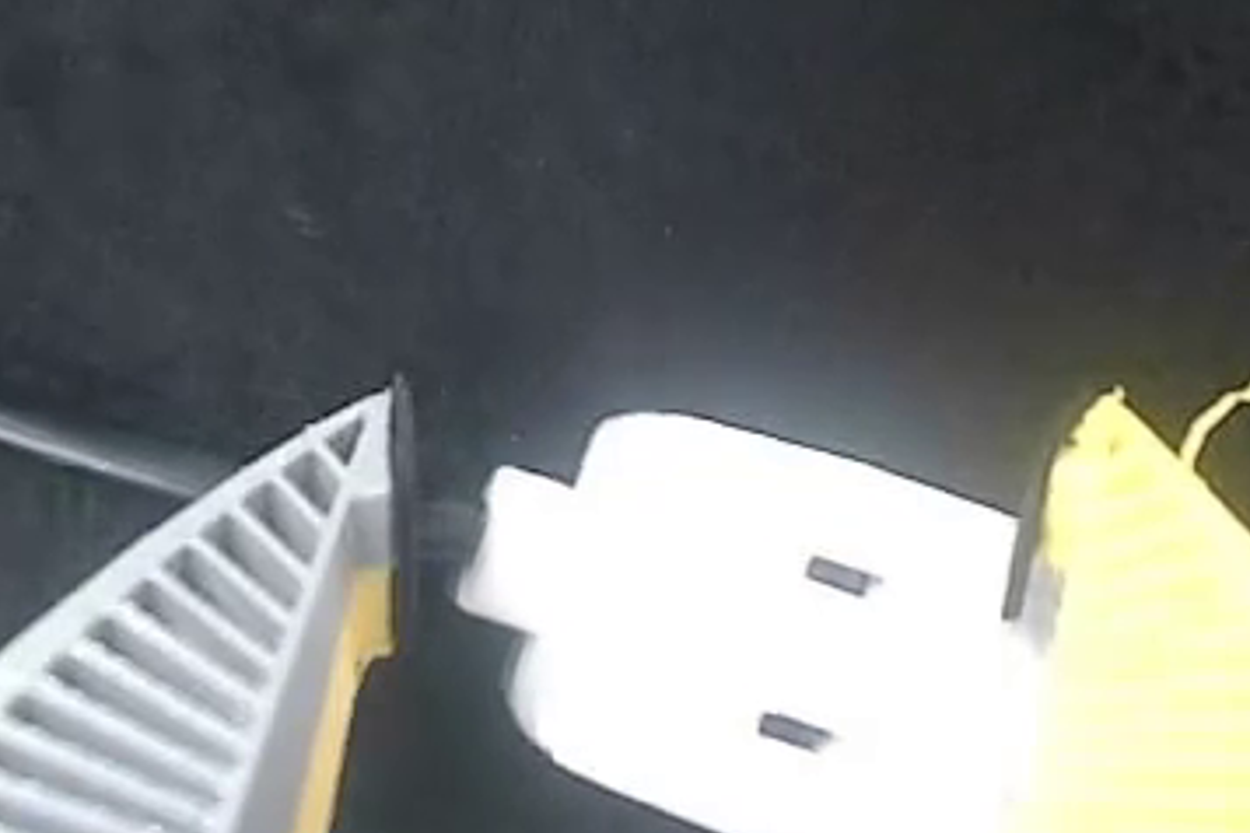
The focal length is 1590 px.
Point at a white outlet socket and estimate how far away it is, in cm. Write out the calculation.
Position in the image: (786, 649)
Opposite edges: (477, 551), (995, 714)
Apparent size = sqrt((995 - 477)^2 + (714 - 551)^2) = 543 px
True size: about 4.3 cm
Depth = focal length * true size / apparent size = 1590 * 4.3 / 543 = 12.6 cm
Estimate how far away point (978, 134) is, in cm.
15.7
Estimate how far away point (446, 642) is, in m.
0.15
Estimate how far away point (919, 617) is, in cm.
12.9
